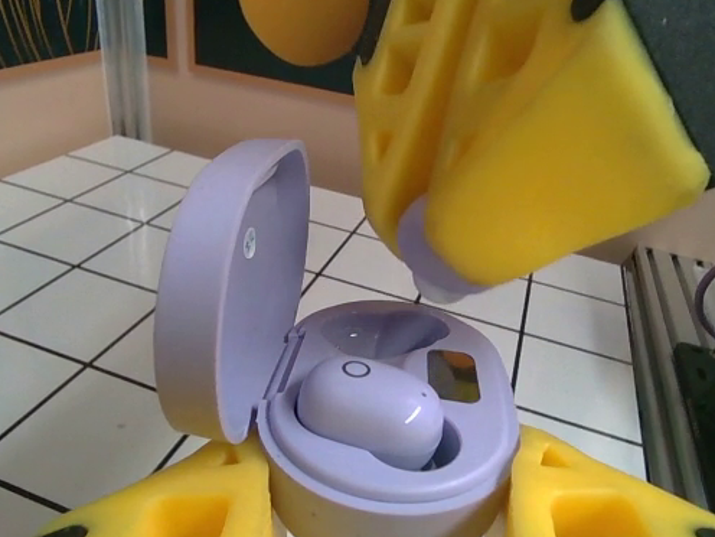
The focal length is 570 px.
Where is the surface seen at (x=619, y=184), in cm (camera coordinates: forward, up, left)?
(7.5, 1.1, -3.5)

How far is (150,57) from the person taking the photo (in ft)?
2.632

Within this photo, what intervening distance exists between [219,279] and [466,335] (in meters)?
0.058

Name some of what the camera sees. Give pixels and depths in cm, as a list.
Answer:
- open charging case (389, 479): 7.2 cm
- empty well (384, 331): 11.1 cm

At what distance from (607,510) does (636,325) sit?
1.763 ft

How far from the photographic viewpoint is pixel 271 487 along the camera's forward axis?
0.253 ft

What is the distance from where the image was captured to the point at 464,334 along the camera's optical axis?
10.9cm

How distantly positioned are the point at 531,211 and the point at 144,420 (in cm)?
36.3

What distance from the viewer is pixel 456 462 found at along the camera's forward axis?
0.247ft

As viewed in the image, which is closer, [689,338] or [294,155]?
[294,155]

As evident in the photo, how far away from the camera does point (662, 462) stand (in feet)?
1.311

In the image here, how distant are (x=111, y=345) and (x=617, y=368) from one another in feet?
1.370

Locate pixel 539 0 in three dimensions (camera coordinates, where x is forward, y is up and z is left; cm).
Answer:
(7.5, 3.6, -2.4)

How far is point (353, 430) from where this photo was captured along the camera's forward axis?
0.077 metres

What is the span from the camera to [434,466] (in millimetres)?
81

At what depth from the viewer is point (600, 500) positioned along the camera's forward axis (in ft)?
0.227

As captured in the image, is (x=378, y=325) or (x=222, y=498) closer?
(x=222, y=498)

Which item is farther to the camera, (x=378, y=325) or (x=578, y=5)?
(x=378, y=325)
